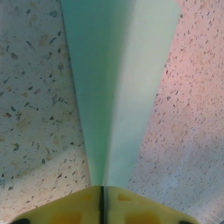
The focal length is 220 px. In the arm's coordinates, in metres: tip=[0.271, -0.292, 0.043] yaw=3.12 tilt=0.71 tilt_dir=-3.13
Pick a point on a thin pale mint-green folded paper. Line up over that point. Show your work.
Thin pale mint-green folded paper: at (118, 79)
Spot straight below the gripper: (65, 160)
Error right in the picture ≈ 0.035 m
Error up in the picture ≈ 0.039 m
Picture right, in the arm's axes = (cos(yaw), sin(yaw)) = (cos(3.12), sin(3.12)) = (-1.000, 0.022)
Picture up, in the arm's axes = (-sin(yaw), cos(yaw)) = (-0.022, -1.000)
Move = error right × picture right + error up × picture up = 0.035 × (-1.000, 0.022) + 0.039 × (-0.022, -1.000) = (-0.036, -0.038) m
Target = tip + move = (0.271, -0.292) + (-0.036, -0.038) = (0.235, -0.330) m
Distance to move = √((-0.036)² + (-0.038)²) = 0.052 m
Lined up before the move (within 0.02 m)? 0.052 ≥ 0.02, so no
